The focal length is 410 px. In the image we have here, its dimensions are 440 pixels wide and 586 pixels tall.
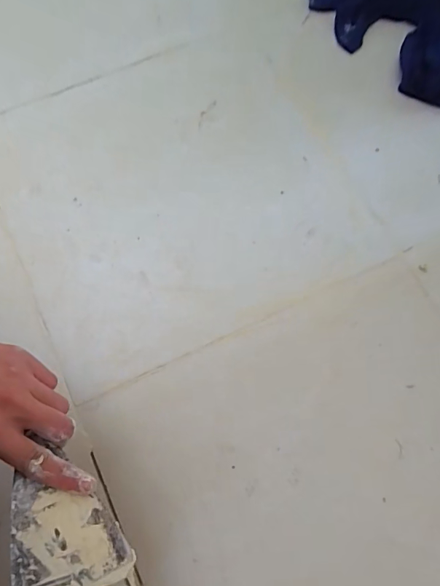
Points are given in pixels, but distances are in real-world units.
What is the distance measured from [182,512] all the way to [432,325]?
12.99 inches

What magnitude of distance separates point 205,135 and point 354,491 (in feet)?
1.50

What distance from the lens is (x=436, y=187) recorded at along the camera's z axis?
0.52m

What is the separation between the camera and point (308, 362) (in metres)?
0.43

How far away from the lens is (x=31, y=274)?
18.51 inches

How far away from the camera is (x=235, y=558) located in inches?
14.04

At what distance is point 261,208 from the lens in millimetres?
505

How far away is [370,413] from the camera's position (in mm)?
413

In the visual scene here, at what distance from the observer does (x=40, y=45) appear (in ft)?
3.15

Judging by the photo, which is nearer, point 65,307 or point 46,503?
point 46,503

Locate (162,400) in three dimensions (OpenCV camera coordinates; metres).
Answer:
(-0.060, 0.115, 0.419)

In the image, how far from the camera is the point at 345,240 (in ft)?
1.60

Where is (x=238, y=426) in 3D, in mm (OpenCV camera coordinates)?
(19, 139, 407)

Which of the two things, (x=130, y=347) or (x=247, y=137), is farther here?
(x=247, y=137)

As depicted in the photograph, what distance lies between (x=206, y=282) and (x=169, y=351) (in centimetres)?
9.0

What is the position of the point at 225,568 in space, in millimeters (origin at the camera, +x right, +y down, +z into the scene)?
(5, 257, 354)

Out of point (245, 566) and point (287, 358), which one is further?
point (287, 358)

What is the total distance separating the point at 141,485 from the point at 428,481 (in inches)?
11.19

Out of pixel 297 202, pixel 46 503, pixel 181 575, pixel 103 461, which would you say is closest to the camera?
pixel 46 503

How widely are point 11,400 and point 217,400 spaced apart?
20.2 cm

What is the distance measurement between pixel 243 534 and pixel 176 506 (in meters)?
0.07

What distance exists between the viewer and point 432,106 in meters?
0.57

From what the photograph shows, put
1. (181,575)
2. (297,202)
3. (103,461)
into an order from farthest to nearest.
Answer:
(297,202) > (103,461) > (181,575)
